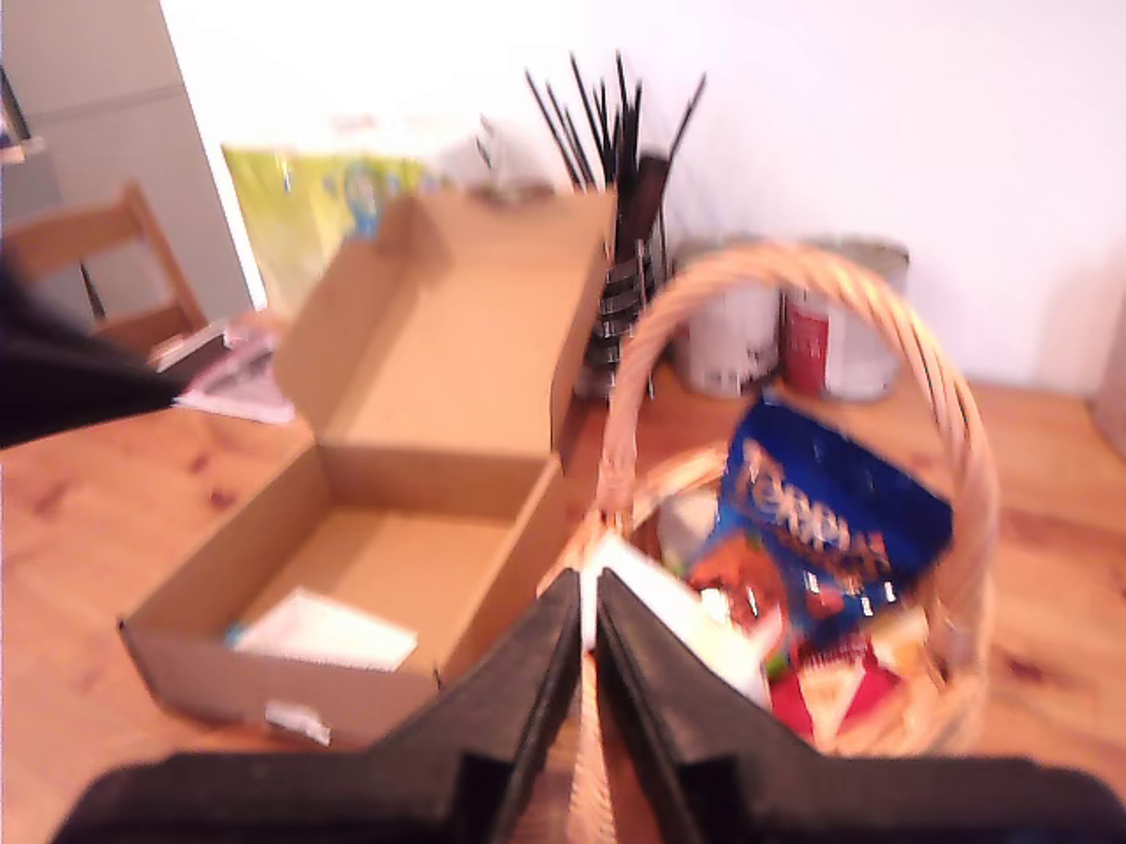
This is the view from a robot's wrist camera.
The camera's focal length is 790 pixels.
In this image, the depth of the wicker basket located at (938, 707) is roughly 286 millimeters.
